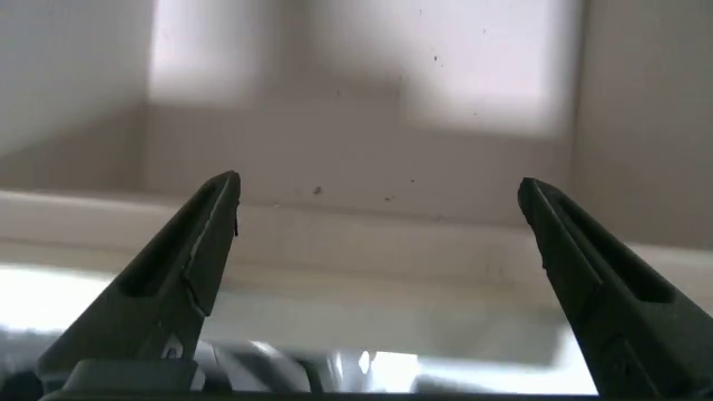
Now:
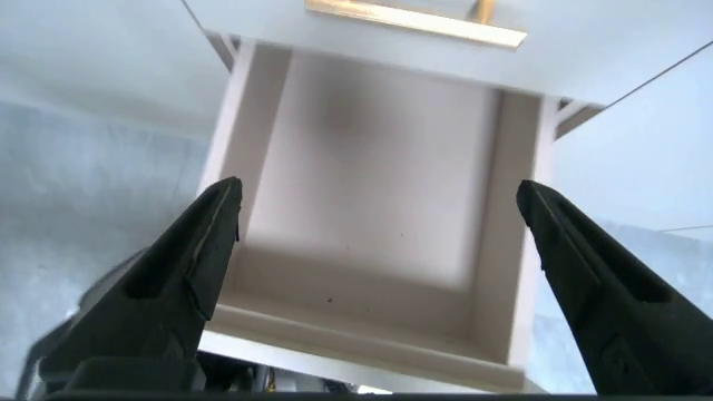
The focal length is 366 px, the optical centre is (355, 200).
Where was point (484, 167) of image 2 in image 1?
[562, 106]
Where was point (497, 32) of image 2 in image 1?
out of view
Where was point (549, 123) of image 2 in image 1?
out of view
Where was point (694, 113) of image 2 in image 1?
out of view
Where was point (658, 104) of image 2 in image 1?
out of view
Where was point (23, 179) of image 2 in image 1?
out of view
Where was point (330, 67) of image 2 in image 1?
out of view
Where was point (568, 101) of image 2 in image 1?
out of view
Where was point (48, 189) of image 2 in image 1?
out of view
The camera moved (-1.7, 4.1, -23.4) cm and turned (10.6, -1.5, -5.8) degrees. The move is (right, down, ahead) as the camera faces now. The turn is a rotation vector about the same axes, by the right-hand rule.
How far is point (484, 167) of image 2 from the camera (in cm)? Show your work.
Same point in image 1: (562, 106)
Lens distortion: small
Corrected for the turn = (562, 106) rotated by (-10.6, 1.5, 5.8) degrees = (575, 196)
Shift in x = 575 - 484 = 91 px
Pixels from centre = 575 - 355 = 220 px
Depth = (focal length × move right - pixels from centre × move ahead) / shift = (366 × (-1.7) - 220 × (-23.4)) / 91 = (-622.2 - (-5148)) / 91 = 4525.8 / 91 = 49.7 cm
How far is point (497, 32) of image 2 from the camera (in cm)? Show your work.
Same point in image 1: out of view, so can't triangulate
Estimated depth ≈ 24.2 cm
